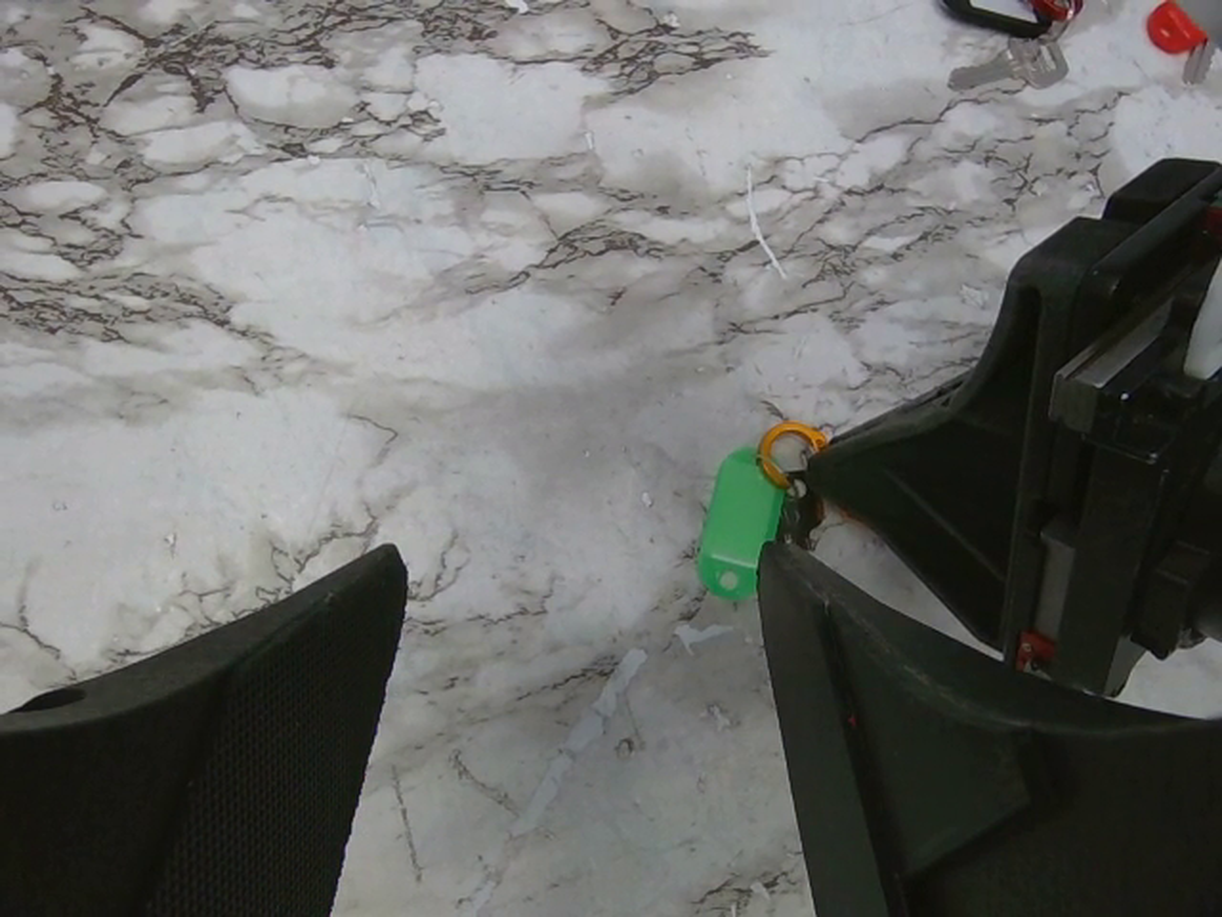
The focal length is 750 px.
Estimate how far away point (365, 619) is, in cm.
12.3
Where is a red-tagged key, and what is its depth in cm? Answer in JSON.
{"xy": [1173, 29], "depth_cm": 30.3}
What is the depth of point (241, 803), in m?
0.082
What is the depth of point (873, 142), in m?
0.273
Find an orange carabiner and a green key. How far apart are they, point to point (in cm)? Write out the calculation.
Orange carabiner: pixel (808, 434), depth: about 24.4 cm
Green key: pixel (745, 507), depth: about 23.4 cm
Offset in the image plane: about 3.2 cm
Depth offset = 24.4 - 23.4 = 1.0 cm
Distance = sqrt(offset in the image plane^2 + depth offset^2) = sqrt(3.2^2 + 1.0^2) = 3.4 cm
